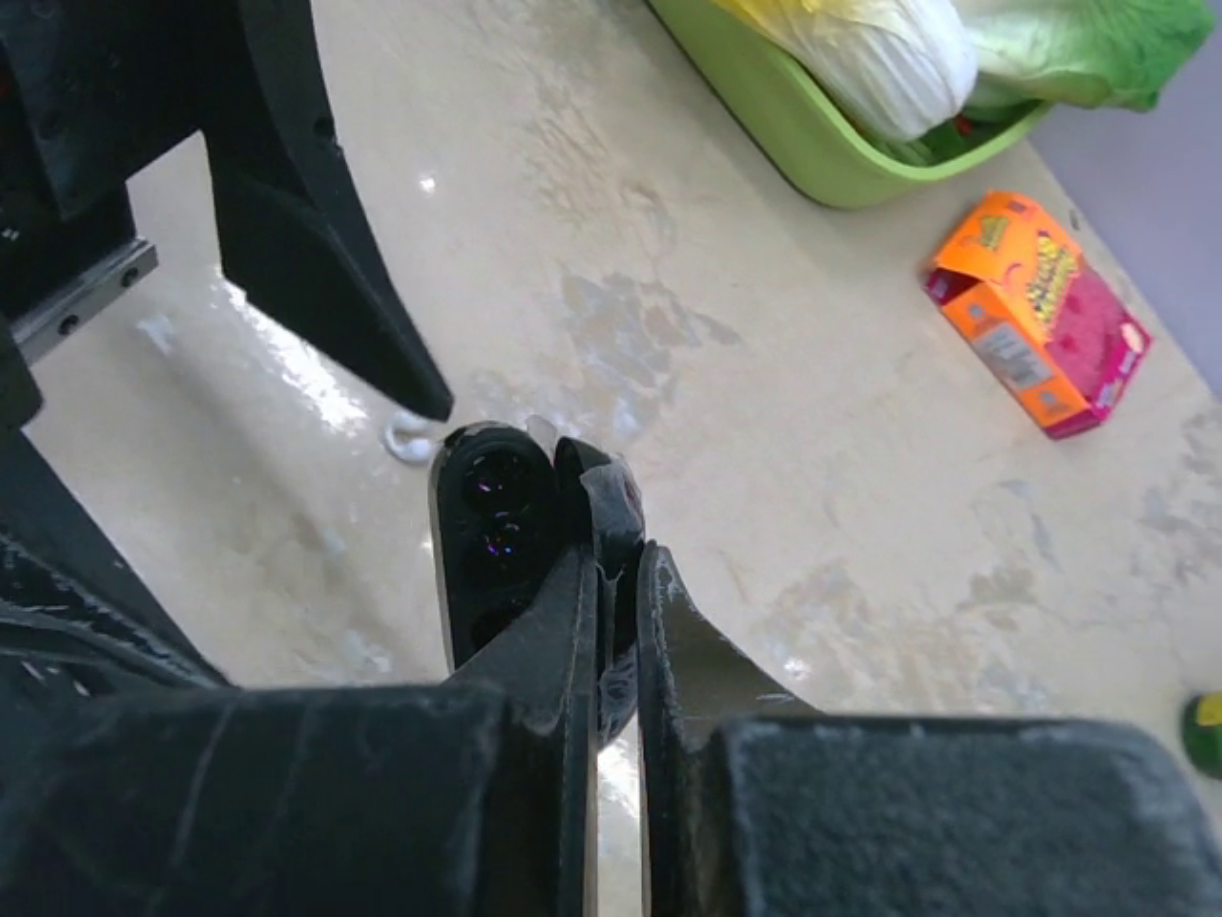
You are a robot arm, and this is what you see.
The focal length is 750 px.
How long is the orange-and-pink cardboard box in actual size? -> About 0.165 m.
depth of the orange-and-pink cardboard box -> Depth: 0.509 m.
